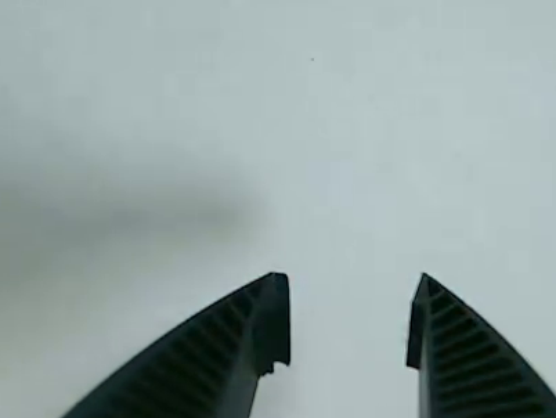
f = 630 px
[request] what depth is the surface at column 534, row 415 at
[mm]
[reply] Looks like 89 mm.
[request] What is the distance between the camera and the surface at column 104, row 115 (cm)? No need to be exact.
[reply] I'd estimate 14 cm.
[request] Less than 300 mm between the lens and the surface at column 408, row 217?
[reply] yes
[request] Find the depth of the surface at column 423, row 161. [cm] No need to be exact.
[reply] Maybe 17 cm.
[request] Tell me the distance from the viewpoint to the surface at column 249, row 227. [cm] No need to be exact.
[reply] Close to 16 cm.
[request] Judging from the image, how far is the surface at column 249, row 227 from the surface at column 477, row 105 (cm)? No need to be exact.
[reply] It's about 7 cm.
